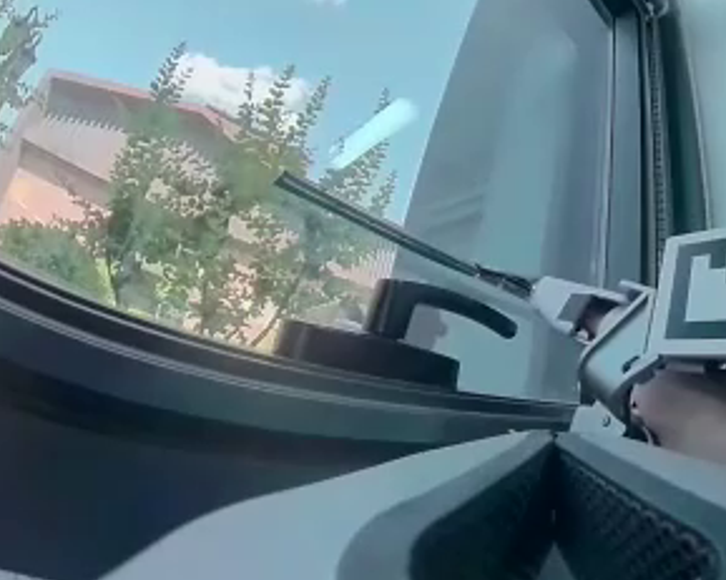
Work out how far the spot at <400, 435> is from the spot at <247, 465>. Answer in centimetres. A rough figure will do.
7 cm.
Find how much deeper the spot at <669, 154> is than the spot at <403, 510> in this image. Answer in centimetres. A rough figure will do.
32 cm.
Is the spot at <400, 435> nearer to the point the photo was taken from than the spot at <694, 488>?
No.
Estimate, in the real 3D scene, the distance from the spot at <330, 513> to the spot at <694, 488>. Answer in centimetres. A rough figure will do.
8 cm.
How distant is the spot at <403, 510> from the spot at <669, 154> (centimetres)? A rough figure will do.
58 cm.
Quick one: depth of the spot at <330, 513> (centimetres)? A rough figure will do.
8 cm.
Can you see whether the spot at <677, 164> or the spot at <247, 465> is farther from the camera?
The spot at <677, 164>.
